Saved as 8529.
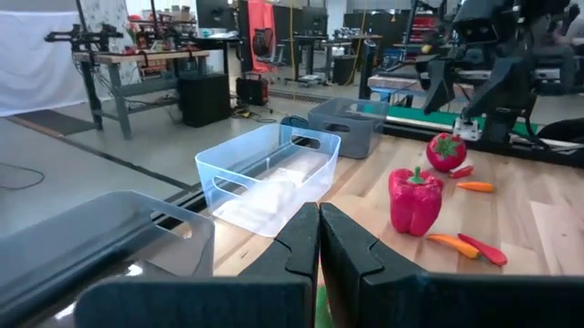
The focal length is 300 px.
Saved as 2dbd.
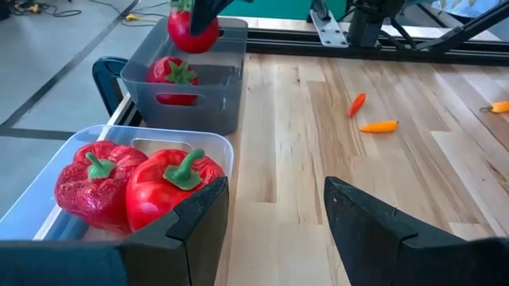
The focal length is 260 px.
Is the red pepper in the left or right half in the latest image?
Left
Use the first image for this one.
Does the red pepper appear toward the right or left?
Right
